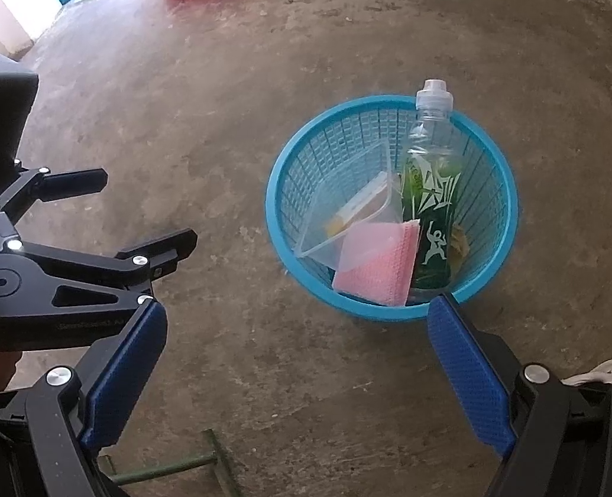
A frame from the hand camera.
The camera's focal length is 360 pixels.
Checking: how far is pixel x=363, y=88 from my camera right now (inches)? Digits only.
26.9
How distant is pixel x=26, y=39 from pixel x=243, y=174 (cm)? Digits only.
154.6
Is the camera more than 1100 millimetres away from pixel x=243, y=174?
No.
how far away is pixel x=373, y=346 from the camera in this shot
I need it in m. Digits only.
0.494
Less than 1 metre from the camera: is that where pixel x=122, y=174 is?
Yes.
